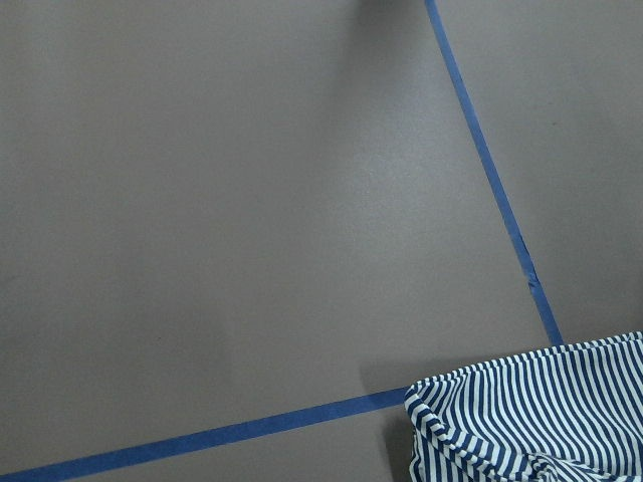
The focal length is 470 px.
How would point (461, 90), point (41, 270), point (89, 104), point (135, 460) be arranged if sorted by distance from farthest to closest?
point (461, 90), point (89, 104), point (41, 270), point (135, 460)

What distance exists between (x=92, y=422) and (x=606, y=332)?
34.8 centimetres

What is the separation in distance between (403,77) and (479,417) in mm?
269

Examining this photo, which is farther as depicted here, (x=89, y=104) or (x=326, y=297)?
(x=89, y=104)

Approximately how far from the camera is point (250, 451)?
11.04 inches

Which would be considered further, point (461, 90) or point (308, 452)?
point (461, 90)

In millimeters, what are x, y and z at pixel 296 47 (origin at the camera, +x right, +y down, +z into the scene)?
(-21, -163, 389)

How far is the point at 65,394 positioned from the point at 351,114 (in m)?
0.277

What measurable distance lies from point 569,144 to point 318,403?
29.5cm

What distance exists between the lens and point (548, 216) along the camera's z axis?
36.4cm

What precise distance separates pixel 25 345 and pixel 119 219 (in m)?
0.096

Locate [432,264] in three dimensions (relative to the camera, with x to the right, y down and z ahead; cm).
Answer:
(8.0, 1.5, 33.7)

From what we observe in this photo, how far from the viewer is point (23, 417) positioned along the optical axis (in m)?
0.272

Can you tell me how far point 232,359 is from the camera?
0.297m

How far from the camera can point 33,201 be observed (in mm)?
317

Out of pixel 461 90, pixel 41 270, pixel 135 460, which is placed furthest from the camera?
pixel 461 90

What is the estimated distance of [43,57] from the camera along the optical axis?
356 mm

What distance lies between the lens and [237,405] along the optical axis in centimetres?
28.8

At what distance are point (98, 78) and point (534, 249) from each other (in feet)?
1.165

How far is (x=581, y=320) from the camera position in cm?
33.7

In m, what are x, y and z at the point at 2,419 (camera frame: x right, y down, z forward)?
(-0.186, 0.102, 0.270)

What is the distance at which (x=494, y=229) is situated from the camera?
35.4 centimetres
